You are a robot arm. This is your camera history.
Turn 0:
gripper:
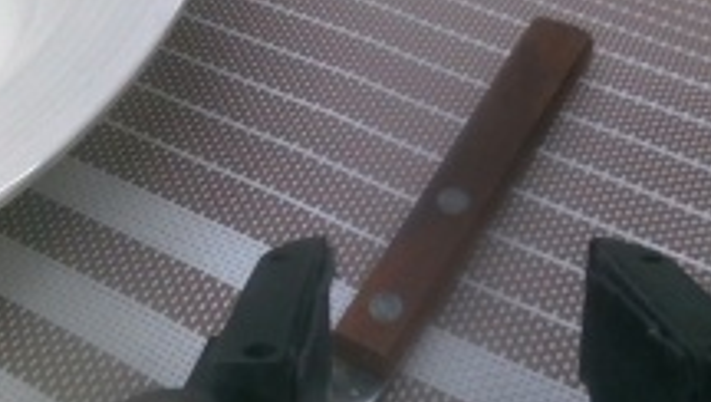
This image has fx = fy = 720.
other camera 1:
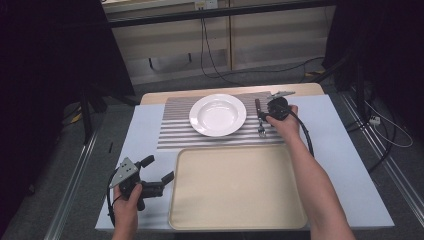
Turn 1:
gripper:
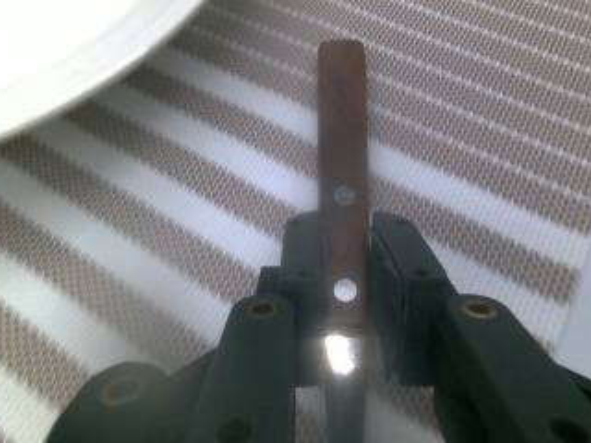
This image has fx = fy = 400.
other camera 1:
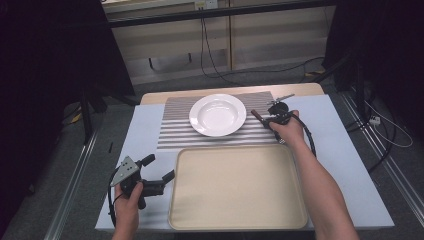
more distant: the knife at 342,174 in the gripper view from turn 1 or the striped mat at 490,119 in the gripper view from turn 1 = striped mat
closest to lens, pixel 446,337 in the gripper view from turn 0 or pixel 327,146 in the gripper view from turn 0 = pixel 446,337 in the gripper view from turn 0
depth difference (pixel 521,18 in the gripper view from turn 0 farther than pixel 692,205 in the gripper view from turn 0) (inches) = 1.8
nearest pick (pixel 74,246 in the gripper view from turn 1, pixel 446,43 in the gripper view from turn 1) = pixel 74,246 in the gripper view from turn 1
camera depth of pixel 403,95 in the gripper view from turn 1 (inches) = 5.3
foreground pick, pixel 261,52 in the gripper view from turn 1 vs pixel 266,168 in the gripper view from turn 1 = pixel 266,168 in the gripper view from turn 1
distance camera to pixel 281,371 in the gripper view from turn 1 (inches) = 2.1
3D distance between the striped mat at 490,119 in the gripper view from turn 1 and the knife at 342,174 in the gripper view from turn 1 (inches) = 2.6
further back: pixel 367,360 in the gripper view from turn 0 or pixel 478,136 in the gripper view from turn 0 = pixel 478,136 in the gripper view from turn 0
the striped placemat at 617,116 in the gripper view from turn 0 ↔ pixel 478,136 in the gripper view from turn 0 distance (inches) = 1.4
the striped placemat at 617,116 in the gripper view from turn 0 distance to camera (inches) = 6.4
